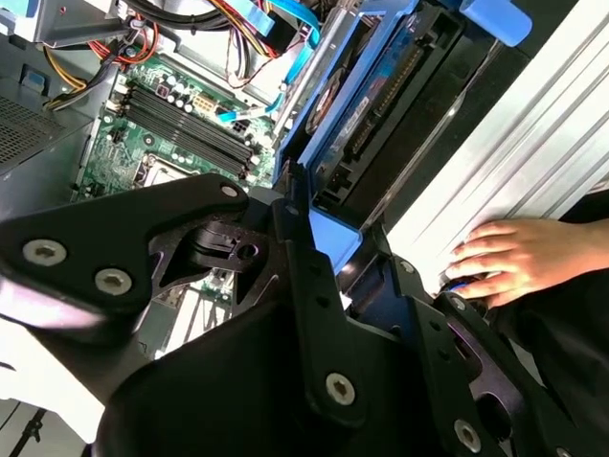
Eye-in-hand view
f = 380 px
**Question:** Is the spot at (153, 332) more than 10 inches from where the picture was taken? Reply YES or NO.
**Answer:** YES

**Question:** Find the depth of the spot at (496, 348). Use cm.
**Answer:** 10

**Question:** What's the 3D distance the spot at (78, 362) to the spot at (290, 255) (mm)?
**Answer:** 48

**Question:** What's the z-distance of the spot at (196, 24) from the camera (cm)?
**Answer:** 30

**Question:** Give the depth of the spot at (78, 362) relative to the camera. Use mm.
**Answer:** 61

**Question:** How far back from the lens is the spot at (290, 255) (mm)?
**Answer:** 92

